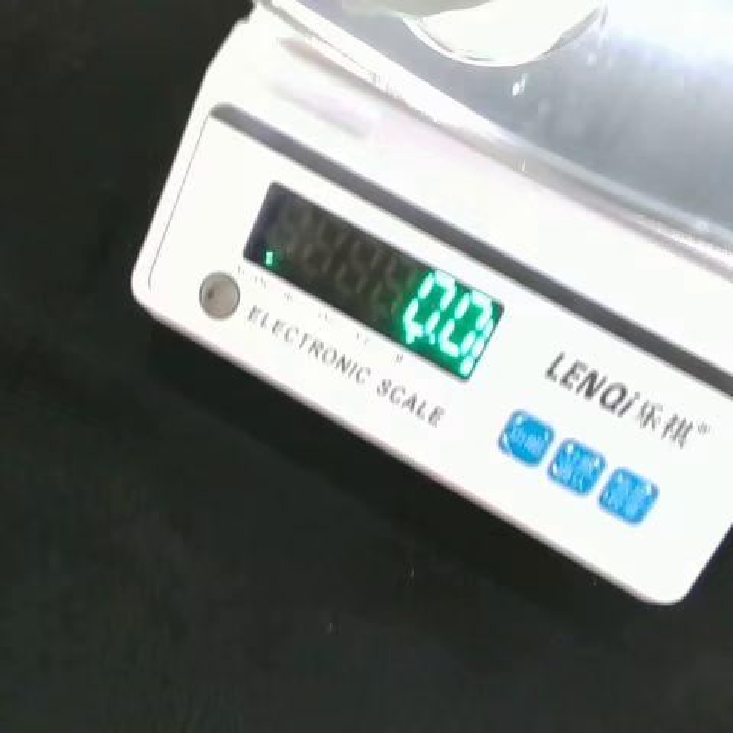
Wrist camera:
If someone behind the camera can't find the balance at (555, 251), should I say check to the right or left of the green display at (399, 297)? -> Right
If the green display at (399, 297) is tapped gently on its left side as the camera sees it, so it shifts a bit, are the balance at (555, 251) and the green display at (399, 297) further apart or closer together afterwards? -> Closer together
